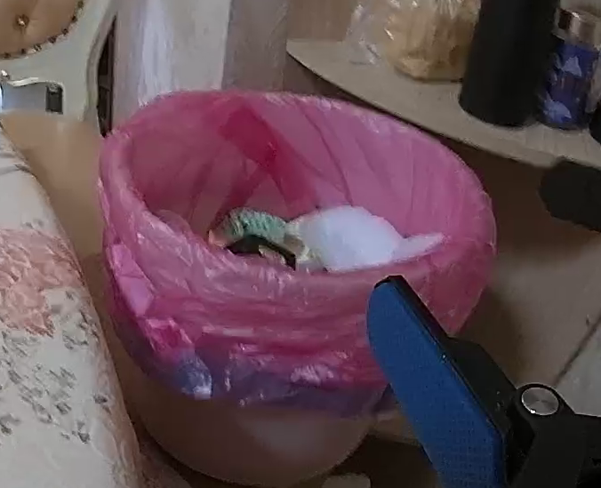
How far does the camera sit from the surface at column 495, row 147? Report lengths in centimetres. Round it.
40 cm
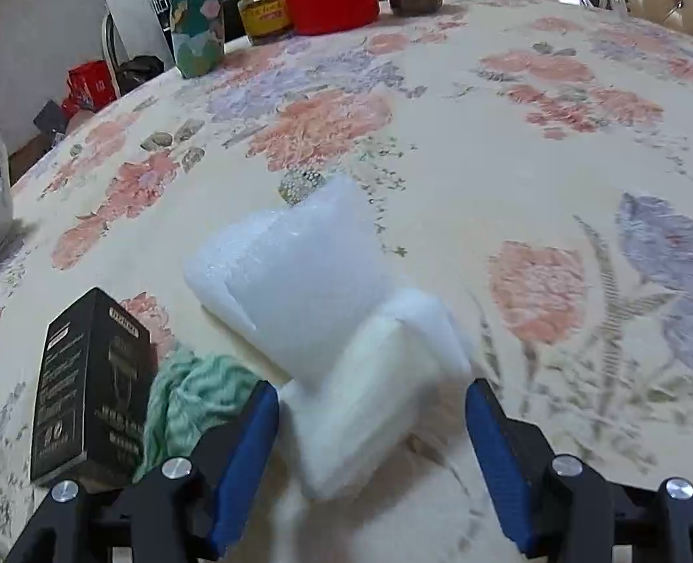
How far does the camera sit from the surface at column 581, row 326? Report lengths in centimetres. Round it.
14 cm
